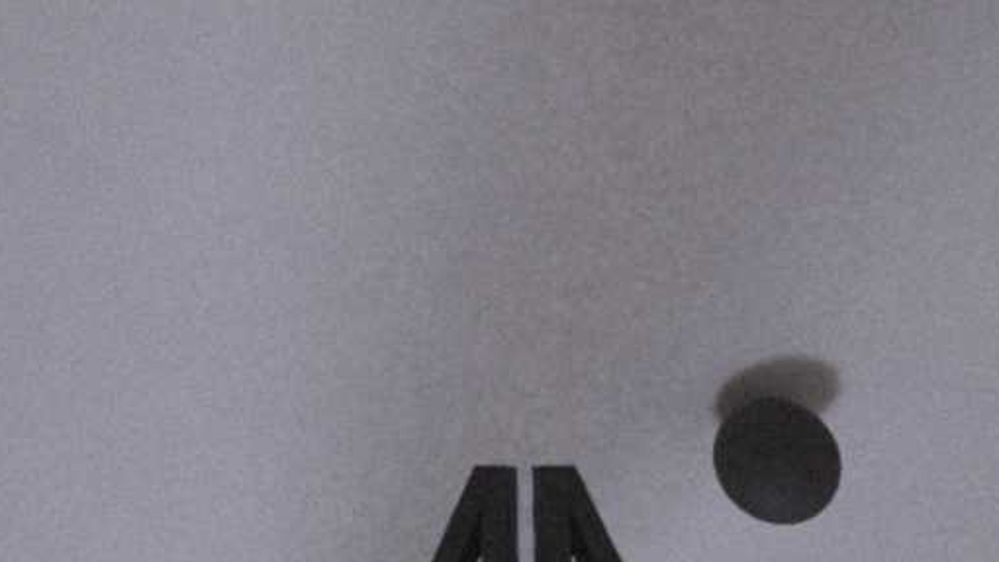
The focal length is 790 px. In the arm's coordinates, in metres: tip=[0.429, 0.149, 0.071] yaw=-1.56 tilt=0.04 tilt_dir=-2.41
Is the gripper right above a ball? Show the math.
Ball: pixel (776, 461)
Going straight down, the gripper lands at: (505, 81)
Error right in the picture ≈ 0.086 m
Error up in the picture ≈ -0.126 m
Picture right, in the arm's axes = (cos(yaw), sin(yaw)) = (cos(-1.56), sin(-1.56)) = (0.011, -1.000)
Picture up, in the arm's axes = (-sin(yaw), cos(yaw)) = (1.000, 0.011)
Move = error right × picture right + error up × picture up = 0.086 × (0.011, -1.000) + (-0.126) × (1.000, 0.011) = (-0.125, -0.087) m
Target = tip + move = (0.429, 0.149) + (-0.125, -0.087) = (0.304, 0.062) m
Distance to move = √((-0.125)² + (-0.087)²) = 0.152 m
Lined up (within 0.02 m)? 0.152 ≥ 0.02, so no
